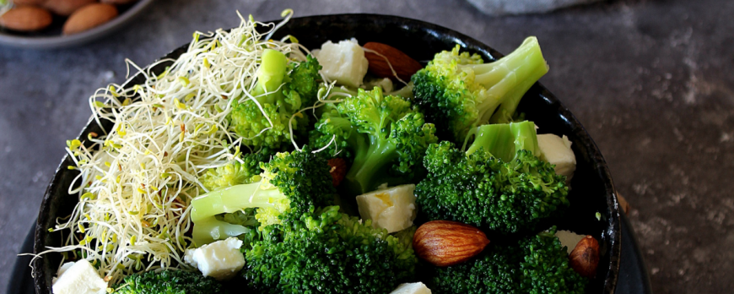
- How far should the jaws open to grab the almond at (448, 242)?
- 13 millimetres
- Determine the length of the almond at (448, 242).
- 23 millimetres
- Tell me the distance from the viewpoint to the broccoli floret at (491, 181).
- 204 millimetres
